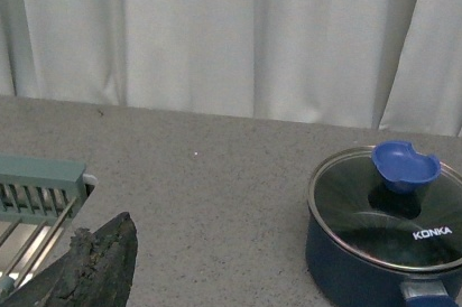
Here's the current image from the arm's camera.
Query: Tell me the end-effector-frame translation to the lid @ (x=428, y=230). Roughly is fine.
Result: 126 millimetres to the right, 197 millimetres down, 231 millimetres forward
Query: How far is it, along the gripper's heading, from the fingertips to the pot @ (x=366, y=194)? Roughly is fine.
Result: About 277 millimetres
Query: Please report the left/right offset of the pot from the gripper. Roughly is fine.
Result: 76 millimetres to the right
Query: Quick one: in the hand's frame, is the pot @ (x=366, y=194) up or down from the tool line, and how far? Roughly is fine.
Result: 191 millimetres down
